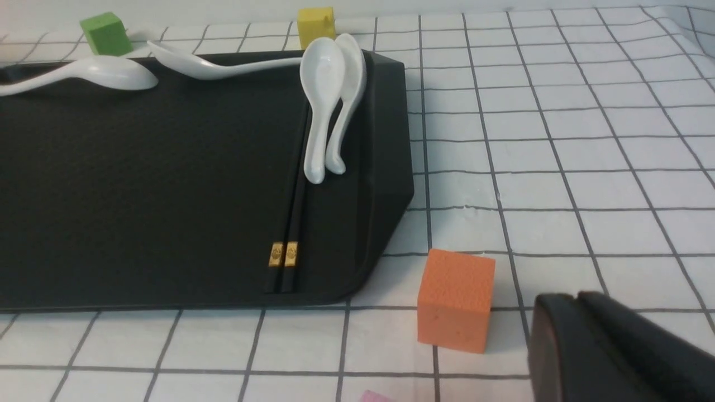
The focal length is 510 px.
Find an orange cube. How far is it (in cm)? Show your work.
Position in the image: (455, 298)
Edges: (448, 348), (461, 252)
Apparent size = √((461 - 448)² + (348 - 252)²) = 97 px
Actual size ≈ 5.0 cm
Depth = focal length × actual size / apparent size = 510 × 5.0 / 97 = 26.3 cm
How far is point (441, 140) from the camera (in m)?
0.40
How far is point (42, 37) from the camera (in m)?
0.60
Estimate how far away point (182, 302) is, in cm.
28.6
